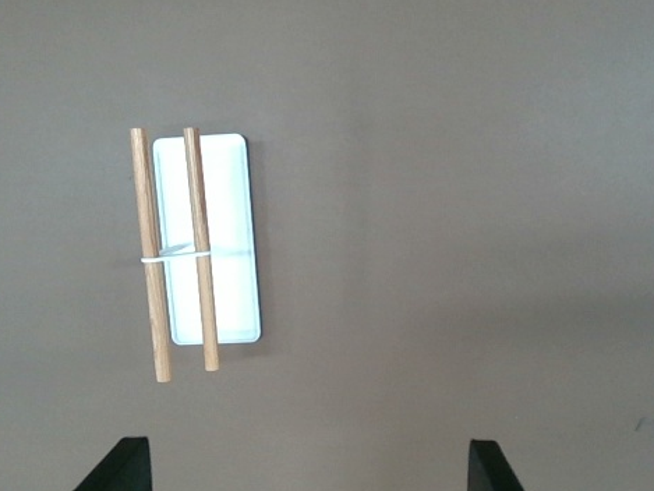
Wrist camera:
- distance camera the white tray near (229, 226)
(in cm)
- 63.0 cm
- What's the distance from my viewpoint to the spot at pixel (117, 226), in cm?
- 64.4 cm
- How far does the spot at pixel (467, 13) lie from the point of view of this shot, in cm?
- 59.5 cm
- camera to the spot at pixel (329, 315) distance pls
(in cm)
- 63.5 cm
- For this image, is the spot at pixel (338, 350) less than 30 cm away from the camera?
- no
